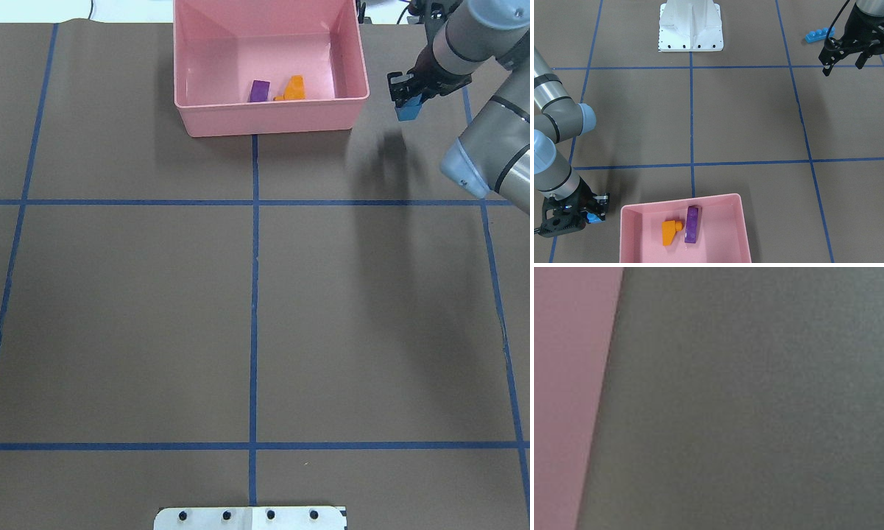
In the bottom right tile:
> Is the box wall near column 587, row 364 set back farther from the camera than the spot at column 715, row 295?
nope
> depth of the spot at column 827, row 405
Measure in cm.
23
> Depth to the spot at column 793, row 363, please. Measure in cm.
23
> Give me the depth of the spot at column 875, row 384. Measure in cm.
23
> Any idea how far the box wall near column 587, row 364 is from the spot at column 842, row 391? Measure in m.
0.10
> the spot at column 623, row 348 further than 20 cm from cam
yep
